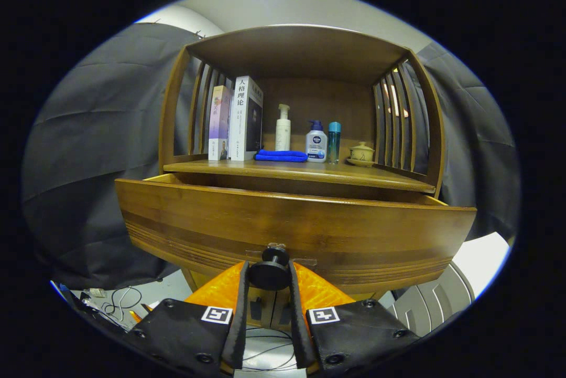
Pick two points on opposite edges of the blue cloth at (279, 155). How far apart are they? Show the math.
Actual size ~ 13.7 cm
Edge pixels: (256, 154), (306, 157)
Apparent size = sqrt((306 - 256)**2 + (157 - 154)**2) = 50 px
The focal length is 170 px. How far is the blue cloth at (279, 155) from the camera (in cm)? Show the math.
Distance from the camera = focal length * actual size / apparent size = 170 * 13.7 / 50 = 46.6 cm
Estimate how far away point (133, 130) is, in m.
0.61
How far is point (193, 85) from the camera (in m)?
0.78
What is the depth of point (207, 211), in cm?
16.7
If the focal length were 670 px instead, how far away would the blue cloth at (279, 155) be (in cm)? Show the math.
Distance from the camera = focal length * actual size / apparent size = 670 * 13.7 / 50 = 183.6 cm
